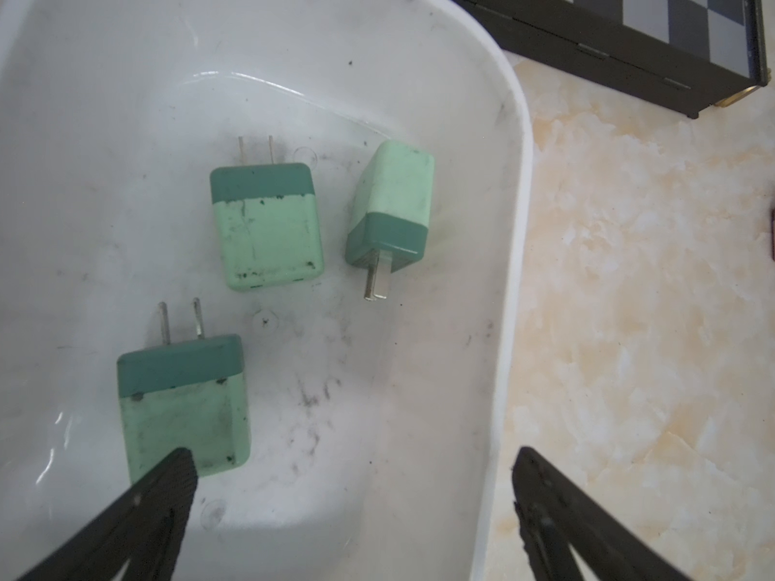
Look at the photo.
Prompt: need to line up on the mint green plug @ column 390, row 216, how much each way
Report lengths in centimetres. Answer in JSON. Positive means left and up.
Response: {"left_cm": -1.3, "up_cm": 5.3}

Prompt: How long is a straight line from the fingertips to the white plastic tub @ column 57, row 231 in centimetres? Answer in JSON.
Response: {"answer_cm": 12.4}

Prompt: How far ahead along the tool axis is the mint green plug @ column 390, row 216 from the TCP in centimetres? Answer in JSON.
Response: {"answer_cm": 6.4}

